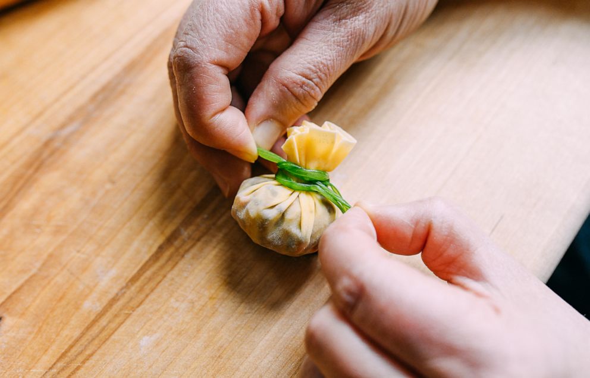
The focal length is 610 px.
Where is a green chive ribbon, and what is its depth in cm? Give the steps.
Location: (304, 179)
Edge pixels: (258, 153), (350, 205)
Apparent size = sqrt((350 - 258)^2 + (205 - 153)^2) = 106 px
True size: about 4.3 cm
Depth = focal length * true size / apparent size = 610 * 4.3 / 106 = 24.7 cm
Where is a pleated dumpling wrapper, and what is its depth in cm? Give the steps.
Location: (291, 205)
Edge pixels: (263, 246), (333, 124)
Apparent size = sqrt((333 - 263)^2 + (246 - 124)^2) = 141 px
True size: about 5.6 cm
Depth = focal length * true size / apparent size = 610 * 5.6 / 141 = 24.2 cm
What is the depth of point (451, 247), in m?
0.223
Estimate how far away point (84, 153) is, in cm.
29.4
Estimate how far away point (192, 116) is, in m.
0.246
